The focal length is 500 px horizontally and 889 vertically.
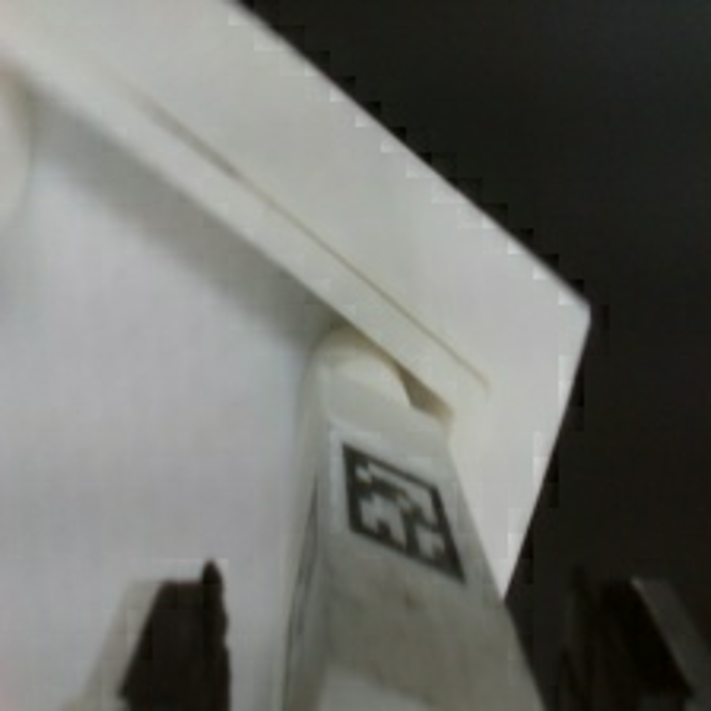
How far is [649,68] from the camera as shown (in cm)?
15.2

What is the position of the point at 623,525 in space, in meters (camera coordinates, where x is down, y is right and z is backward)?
(0.033, 0.089, -0.170)

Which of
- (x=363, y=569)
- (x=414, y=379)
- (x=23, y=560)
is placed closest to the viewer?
(x=363, y=569)

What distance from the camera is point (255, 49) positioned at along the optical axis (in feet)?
0.379

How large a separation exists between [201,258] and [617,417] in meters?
0.135

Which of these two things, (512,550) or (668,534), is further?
(668,534)

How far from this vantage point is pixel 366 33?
0.144m

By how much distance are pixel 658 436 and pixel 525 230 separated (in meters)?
0.062

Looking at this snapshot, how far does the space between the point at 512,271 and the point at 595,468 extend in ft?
0.214

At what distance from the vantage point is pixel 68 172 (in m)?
0.141

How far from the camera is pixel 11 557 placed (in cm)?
15.3

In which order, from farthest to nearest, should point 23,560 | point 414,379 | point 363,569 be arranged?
1. point 23,560
2. point 414,379
3. point 363,569

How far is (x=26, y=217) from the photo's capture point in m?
0.142

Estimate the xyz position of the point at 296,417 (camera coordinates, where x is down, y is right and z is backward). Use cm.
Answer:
(1.2, -2.0, -15.5)

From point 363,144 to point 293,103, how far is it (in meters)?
0.017

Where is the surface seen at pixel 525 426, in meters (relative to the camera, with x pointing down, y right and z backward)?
(0.011, 0.043, -0.132)

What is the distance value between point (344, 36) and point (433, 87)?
0.089ft

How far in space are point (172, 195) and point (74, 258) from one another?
0.098ft

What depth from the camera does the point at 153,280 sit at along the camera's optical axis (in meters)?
0.147

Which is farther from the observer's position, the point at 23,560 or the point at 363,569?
the point at 23,560

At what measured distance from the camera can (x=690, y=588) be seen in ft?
0.577

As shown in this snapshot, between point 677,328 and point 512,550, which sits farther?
point 677,328

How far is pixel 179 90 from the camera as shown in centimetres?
11.6
